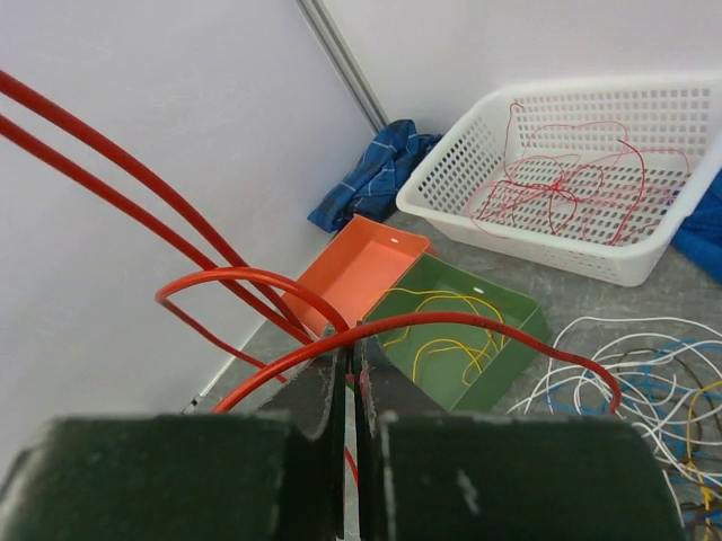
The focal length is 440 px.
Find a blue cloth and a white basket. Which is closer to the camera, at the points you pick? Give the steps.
Blue cloth: pixel (367, 192), depth ≈ 77.6 cm
White basket: pixel (615, 237), depth ≈ 51.1 cm
Comparison: 51.1 < 77.6
Closer to the camera: white basket
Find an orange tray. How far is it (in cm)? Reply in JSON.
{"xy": [367, 258], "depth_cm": 74.3}
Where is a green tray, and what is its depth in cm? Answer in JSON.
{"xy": [440, 371], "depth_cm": 52.8}
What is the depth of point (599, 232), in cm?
52.9
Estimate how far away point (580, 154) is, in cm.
62.5
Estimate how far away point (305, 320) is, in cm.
72.4
